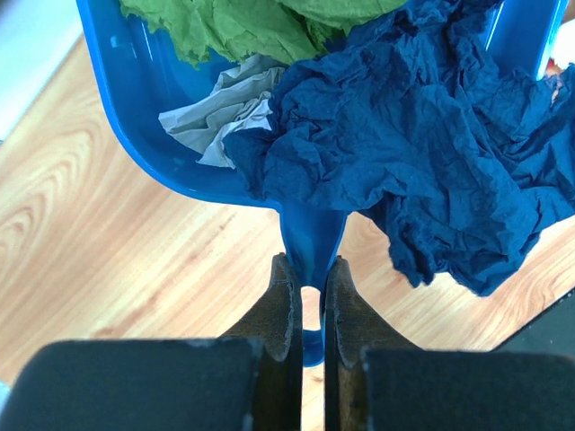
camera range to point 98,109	31 centimeters.
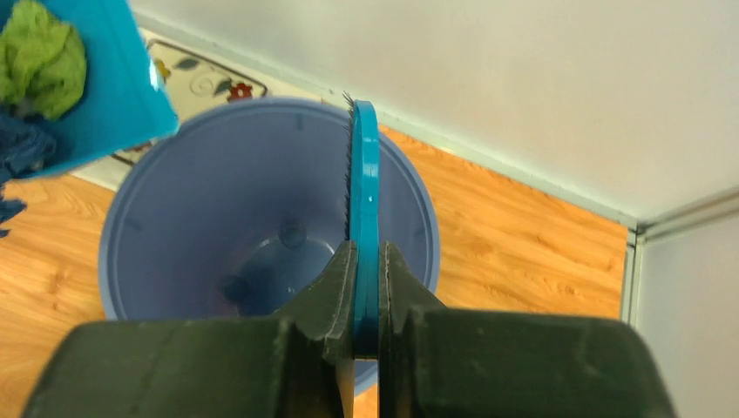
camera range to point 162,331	3 centimeters.
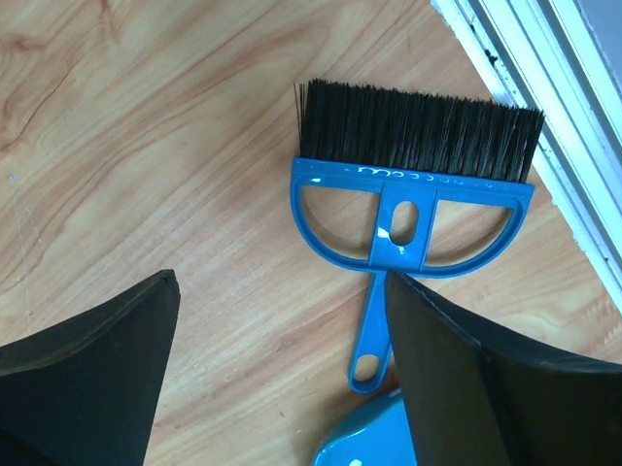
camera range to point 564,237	21 centimeters.
